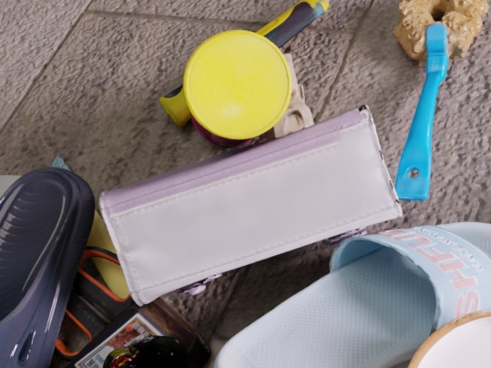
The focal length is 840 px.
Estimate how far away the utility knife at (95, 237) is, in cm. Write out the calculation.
Opposite edges: (61, 158), (124, 299)
True size across the view: about 13.5 cm
Size in the image = sqrt((124 - 61)^2 + (299 - 158)^2) = 154 px
Distance = focal length * true size / size in the image = 840 * 13.5 / 154 = 73.6 cm
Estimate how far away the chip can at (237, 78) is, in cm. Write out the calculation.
Opposite edges: (237, 29), (237, 141)
True size across the view: about 8.6 cm
Size in the image = 141 - 29 = 112 px
Distance = focal length * true size / size in the image = 840 * 8.6 / 112 = 64.5 cm
